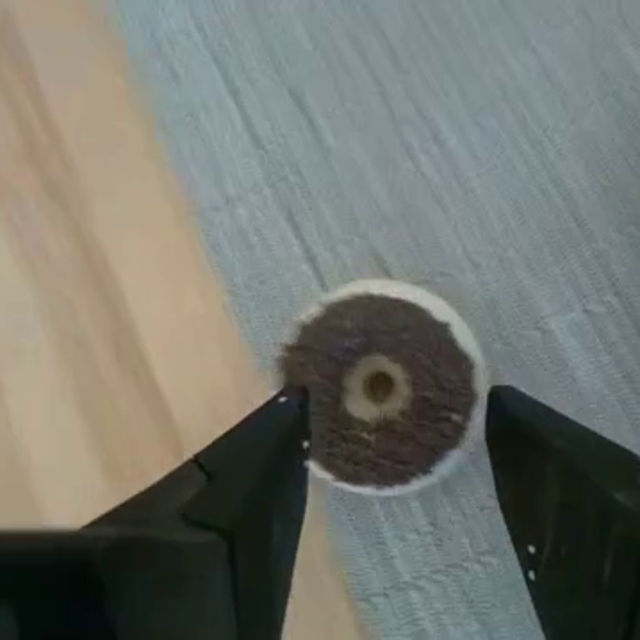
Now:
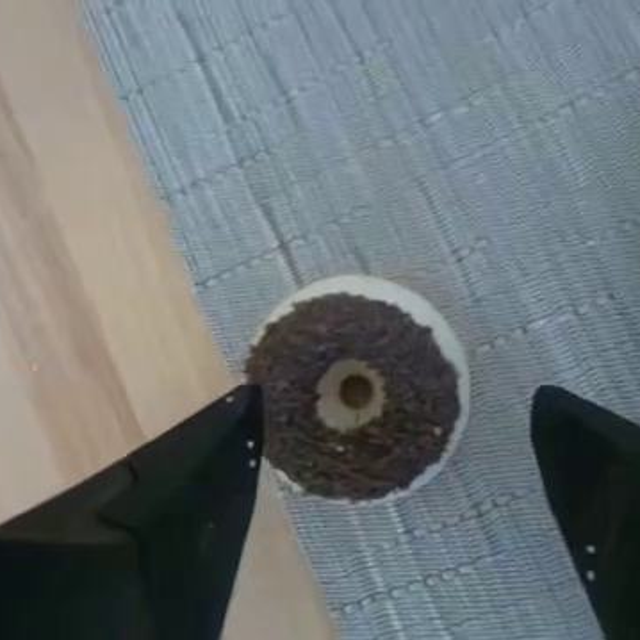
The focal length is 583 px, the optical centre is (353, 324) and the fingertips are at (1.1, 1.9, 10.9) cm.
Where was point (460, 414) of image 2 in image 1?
[477, 402]
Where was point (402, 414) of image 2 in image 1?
[423, 402]
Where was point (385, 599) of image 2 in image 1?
[409, 589]
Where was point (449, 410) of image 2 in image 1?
[466, 398]
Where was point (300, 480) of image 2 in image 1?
[329, 468]
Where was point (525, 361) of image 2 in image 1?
[538, 353]
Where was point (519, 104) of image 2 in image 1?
[526, 123]
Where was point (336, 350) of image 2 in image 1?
[361, 345]
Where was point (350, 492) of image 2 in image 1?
[376, 477]
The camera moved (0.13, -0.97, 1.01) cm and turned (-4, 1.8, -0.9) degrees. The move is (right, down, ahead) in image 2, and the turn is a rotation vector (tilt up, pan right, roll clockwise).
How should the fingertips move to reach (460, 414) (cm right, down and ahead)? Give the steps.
Same point in image 1: (477, 402)
Lens distortion: small
With the camera's turn undone = (477, 402) rotated by (4, -1.8, 0.9) degrees = (456, 362)
Disparity in y = 362 - 414 = -52 px
Pixels from centre = 362 - 324 = 38 px
Depth = (focal length * move down - pixels from centre * move ahead) / disparity = (583 * (-0.97) - 38 * 1.01) / (-52) = (-565.51 - 38.38) / (-52) = -603.89 / (-52) = 11.6 cm
Right of the camera = (x - centre x) * depth / focal length = (460 - 353) * 11.6 / 583 = 2.1 cm
Down from the camera = (y - centre y) * depth / focal length = (414 - 324) * 11.6 / 583 = 1.8 cm
From the fingertips = (right, down, depth) - fingertips = (2.1, 1.8, 11.6) - (1.1, 1.9, 10.9) = (1.0, -0.1, 0.7) cm
Between the fingers? maybe
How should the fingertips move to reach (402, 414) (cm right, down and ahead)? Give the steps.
Same point in image 1: (423, 402)
Lens distortion: small
With the camera's turn undone = (423, 402) rotated by (4, -1.8, 0.9) degrees = (403, 362)
Disparity in y = 362 - 414 = -52 px
Pixels from centre = 362 - 324 = 38 px
Depth = (focal length * move down - pixels from centre * move ahead) / disparity = (583 * (-0.97) - 38 * 1.01) / (-52) = (-565.51 - 38.38) / (-52) = -603.89 / (-52) = 11.6 cm
Right of the camera = (x - centre x) * depth / focal length = (402 - 353) * 11.6 / 583 = 1.0 cm
Down from the camera = (y - centre y) * depth / focal length = (414 - 324) * 11.6 / 583 = 1.8 cm
From the fingertips = (right, down, depth) - fingertips = (1.0, 1.8, 11.6) - (1.1, 1.9, 10.9) = (-0.1, -0.1, 0.7) cm
Between the fingers? maybe
